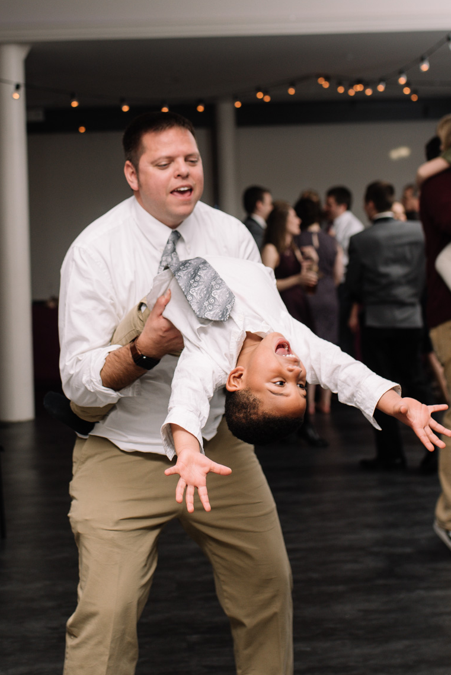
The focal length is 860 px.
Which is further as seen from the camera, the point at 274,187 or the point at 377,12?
the point at 274,187

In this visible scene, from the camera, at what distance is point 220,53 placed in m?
8.36

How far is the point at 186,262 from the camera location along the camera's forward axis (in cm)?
167

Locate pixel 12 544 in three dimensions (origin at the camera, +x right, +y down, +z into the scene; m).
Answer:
(-0.94, 0.91, 3.73)

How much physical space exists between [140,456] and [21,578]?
1765 millimetres

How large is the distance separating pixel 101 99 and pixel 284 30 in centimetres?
422

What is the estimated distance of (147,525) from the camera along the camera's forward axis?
5.76 feet

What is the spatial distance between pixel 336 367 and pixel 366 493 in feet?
9.60

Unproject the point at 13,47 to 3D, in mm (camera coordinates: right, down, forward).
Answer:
(-1812, -2479, 7374)

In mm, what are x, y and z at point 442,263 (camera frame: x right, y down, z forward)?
(854, -291, 3434)

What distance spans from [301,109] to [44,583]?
9939mm

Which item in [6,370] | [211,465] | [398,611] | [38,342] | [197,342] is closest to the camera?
[211,465]

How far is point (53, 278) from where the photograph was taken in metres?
12.1

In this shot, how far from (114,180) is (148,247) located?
10.6 metres

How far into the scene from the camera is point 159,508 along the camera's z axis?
5.79ft

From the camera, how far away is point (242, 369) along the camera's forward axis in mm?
1587

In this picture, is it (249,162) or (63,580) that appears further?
(249,162)

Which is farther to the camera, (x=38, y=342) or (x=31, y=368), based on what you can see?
(x=38, y=342)

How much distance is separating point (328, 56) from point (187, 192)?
7.45 meters

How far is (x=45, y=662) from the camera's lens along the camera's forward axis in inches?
100

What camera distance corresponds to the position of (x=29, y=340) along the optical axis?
7275 millimetres

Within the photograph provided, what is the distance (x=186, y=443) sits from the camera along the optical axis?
141cm

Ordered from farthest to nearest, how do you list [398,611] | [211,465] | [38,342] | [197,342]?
[38,342] > [398,611] > [197,342] > [211,465]
